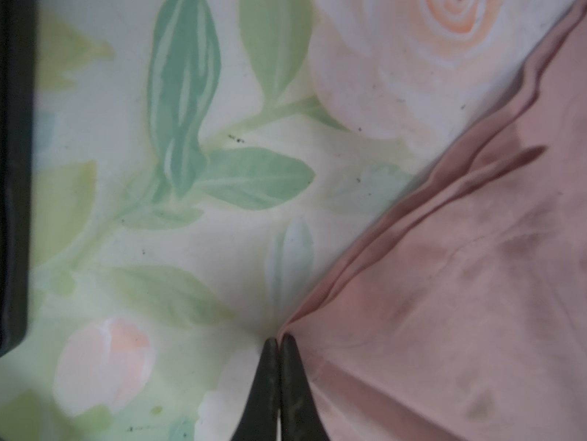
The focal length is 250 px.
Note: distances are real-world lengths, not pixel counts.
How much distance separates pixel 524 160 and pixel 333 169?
7.9 cm

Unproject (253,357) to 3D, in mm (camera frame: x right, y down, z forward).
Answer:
(-17, 53, 105)

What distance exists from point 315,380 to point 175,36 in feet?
0.440

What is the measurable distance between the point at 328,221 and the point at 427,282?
1.94 inches

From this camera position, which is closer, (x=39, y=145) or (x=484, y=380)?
(x=39, y=145)

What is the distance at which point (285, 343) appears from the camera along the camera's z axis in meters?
0.089

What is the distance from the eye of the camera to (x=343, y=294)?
0.343 feet

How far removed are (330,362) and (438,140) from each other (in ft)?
0.319

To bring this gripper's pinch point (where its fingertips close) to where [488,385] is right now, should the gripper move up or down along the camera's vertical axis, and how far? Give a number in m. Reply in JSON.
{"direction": "down", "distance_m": 0.021}

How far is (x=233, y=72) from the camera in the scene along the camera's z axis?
8.5cm

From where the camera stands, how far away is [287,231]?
0.098 m

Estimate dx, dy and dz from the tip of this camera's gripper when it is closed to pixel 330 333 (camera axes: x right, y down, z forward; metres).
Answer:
(0.021, -0.004, 0.011)

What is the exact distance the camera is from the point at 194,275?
9.5cm

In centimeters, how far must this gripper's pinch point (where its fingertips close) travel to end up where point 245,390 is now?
2.7

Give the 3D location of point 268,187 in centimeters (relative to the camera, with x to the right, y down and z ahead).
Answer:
(-1.0, -1.2, 9.4)

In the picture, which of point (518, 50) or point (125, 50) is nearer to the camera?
point (125, 50)

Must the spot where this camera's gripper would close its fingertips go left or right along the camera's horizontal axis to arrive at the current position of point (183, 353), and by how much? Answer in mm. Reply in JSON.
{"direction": "left", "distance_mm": 39}

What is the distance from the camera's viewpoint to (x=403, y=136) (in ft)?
0.328

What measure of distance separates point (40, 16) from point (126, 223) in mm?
66

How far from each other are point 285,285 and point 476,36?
11.8 cm

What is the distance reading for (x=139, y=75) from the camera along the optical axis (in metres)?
0.080

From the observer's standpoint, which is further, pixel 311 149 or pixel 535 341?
pixel 535 341

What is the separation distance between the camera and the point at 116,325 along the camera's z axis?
0.304ft

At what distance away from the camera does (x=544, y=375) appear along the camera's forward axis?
12.1 centimetres

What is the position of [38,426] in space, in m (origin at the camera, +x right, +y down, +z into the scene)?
(-0.100, 0.075, 0.094)
